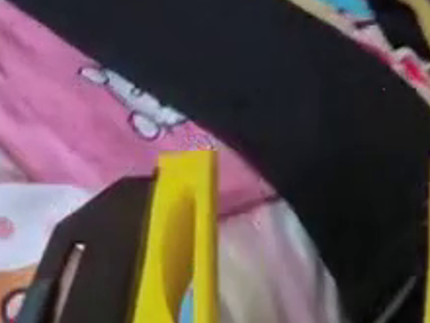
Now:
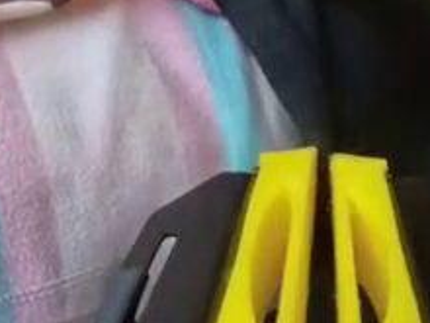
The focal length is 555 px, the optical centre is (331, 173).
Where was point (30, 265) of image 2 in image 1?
out of view
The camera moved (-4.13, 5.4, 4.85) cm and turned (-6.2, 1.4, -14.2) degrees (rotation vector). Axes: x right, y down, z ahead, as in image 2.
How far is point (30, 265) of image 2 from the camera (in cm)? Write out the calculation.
Same point in image 1: out of view, so can't triangulate
Estimated depth ≈ 13.7 cm
